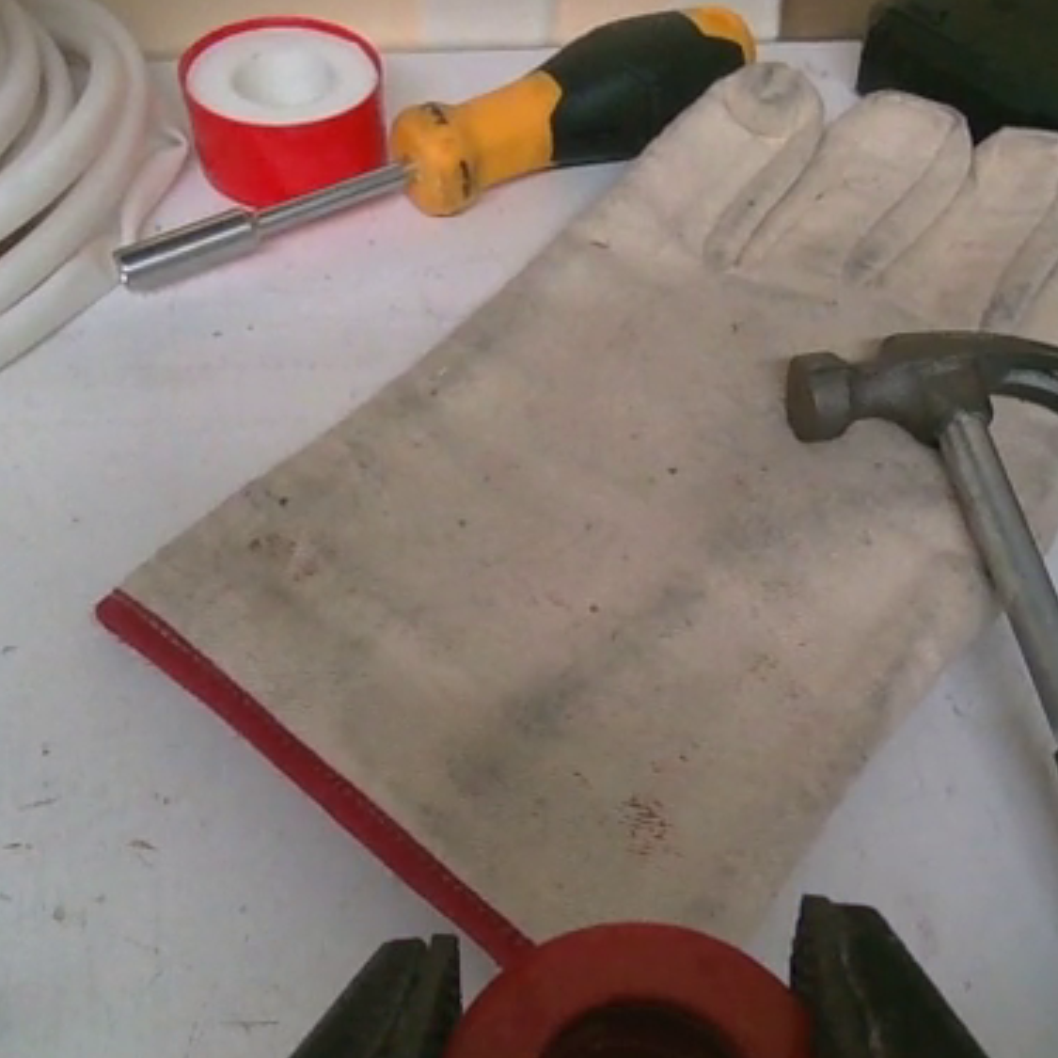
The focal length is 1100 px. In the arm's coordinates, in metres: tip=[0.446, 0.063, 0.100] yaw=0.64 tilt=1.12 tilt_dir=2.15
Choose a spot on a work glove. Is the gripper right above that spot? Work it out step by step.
Work glove: pixel (571, 630)
Spot straight below the gripper: (608, 974)
Offset right in the picture ≈ -0.001 m
Offset up in the picture ≈ 0.083 m
Picture right, in the arm's axes = (cos(yaw), sin(yaw)) = (cos(0.64), sin(0.64)) = (0.802, 0.597)
Picture up, in the arm's axes = (-sin(yaw), cos(yaw)) = (-0.597, 0.802)
Move = offset right * picture right + offset up * picture up = -0.001 * (0.802, 0.597) + 0.083 * (-0.597, 0.802) = (-0.050, 0.066) m
Goal = tip + move = (0.446, 0.063) + (-0.050, 0.066) = (0.396, 0.129) m
Distance to move = sqrt((-0.050)^2 + 0.066^2) = 0.083 m
Lined up (within 0.02 m)? 0.083 >= 0.02, so no
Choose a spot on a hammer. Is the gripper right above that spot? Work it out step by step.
Hammer: pixel (929, 382)
Spot straight below the gripper: (608, 974)
Offset right in the picture ≈ 0.067 m
Offset up in the picture ≈ 0.132 m
Picture right, in the arm's axes = (cos(yaw), sin(yaw)) = (cos(0.64), sin(0.64)) = (0.802, 0.597)
Picture up, in the arm's axes = (-sin(yaw), cos(yaw)) = (-0.597, 0.802)
Move = offset right * picture right + offset up * picture up = 0.067 * (0.802, 0.597) + 0.132 * (-0.597, 0.802) = (-0.025, 0.146) m
Goal = tip + move = (0.446, 0.063) + (-0.025, 0.146) = (0.421, 0.209) m
Distance to move = sqrt((-0.025)^2 + 0.146^2) = 0.148 m
Lined up (within 0.02 m)? 0.148 >= 0.02, so no
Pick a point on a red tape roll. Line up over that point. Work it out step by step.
Red tape roll: pixel (283, 91)
Spot straight below the gripper: (608, 974)
Offset right in the picture ≈ -0.079 m
Offset up in the picture ≈ 0.237 m
Picture right, in the arm's axes = (cos(yaw), sin(yaw)) = (cos(0.64), sin(0.64)) = (0.802, 0.597)
Picture up, in the arm's axes = (-sin(yaw), cos(yaw)) = (-0.597, 0.802)
Move = offset right * picture right + offset up * picture up = -0.079 * (0.802, 0.597) + 0.237 * (-0.597, 0.802) = (-0.205, 0.143) m
Goal = tip + move = (0.446, 0.063) + (-0.205, 0.143) = (0.241, 0.206) m
Distance to move = sqrt((-0.205)^2 + 0.143^2) = 0.250 m
Lined up to begin with (within 0.02 m)? 0.250 >= 0.02, so no
